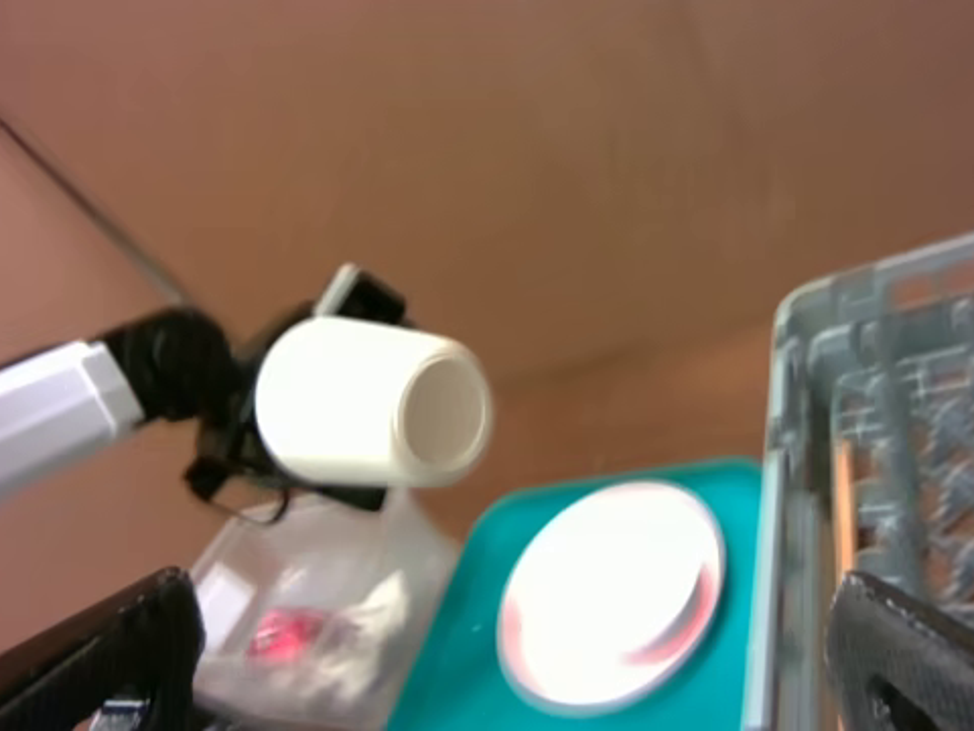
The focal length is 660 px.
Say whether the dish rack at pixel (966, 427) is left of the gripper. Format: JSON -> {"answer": false}
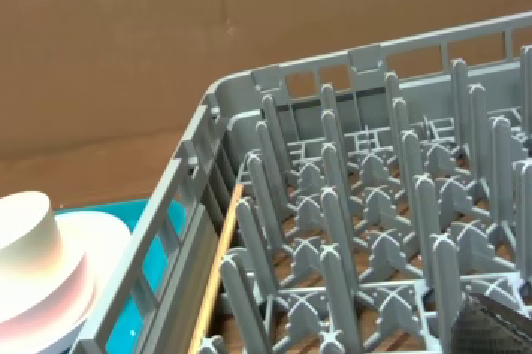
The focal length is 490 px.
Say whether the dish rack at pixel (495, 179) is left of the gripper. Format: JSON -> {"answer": false}
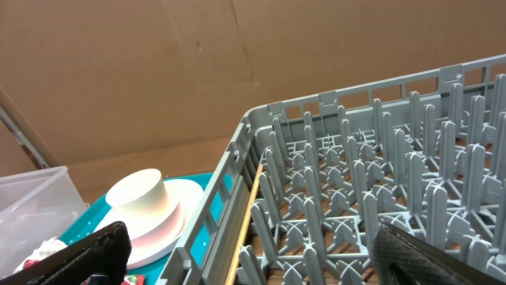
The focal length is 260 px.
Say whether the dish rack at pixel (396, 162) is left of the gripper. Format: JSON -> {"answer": false}
